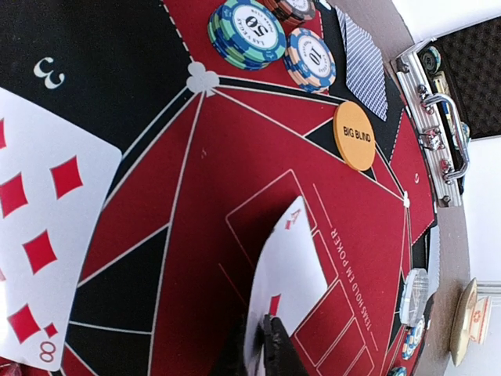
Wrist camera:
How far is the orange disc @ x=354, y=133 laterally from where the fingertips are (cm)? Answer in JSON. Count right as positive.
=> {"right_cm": 6.4}
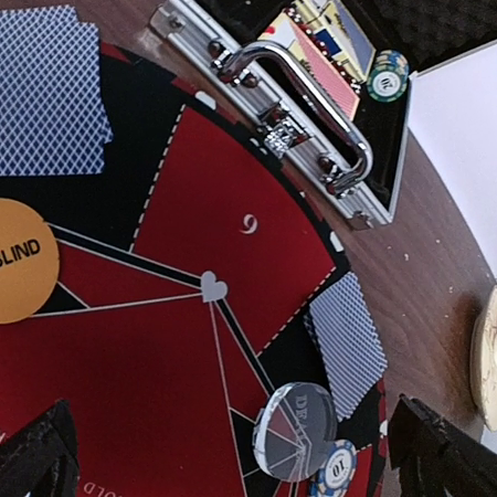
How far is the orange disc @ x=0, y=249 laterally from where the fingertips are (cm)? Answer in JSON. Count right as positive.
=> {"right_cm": -9.0}
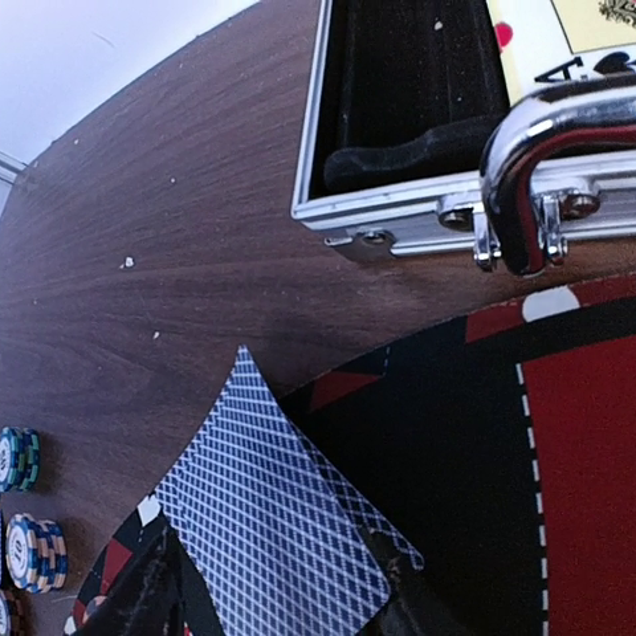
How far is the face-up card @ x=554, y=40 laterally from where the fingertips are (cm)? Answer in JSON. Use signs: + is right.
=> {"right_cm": 7.2}
